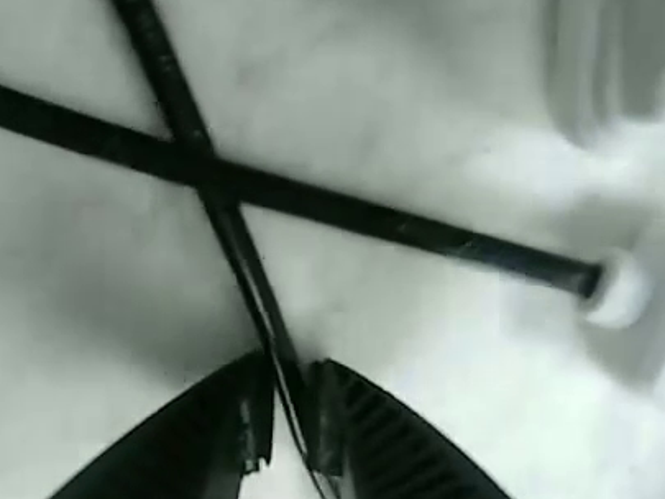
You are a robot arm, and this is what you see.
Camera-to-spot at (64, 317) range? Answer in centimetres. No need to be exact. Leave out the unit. 12
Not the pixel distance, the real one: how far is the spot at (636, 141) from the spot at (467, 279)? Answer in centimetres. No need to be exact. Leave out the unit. 3
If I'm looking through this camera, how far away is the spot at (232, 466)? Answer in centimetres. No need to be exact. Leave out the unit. 11
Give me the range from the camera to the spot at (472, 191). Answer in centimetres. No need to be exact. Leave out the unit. 12
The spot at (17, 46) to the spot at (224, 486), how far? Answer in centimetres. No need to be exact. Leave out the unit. 7
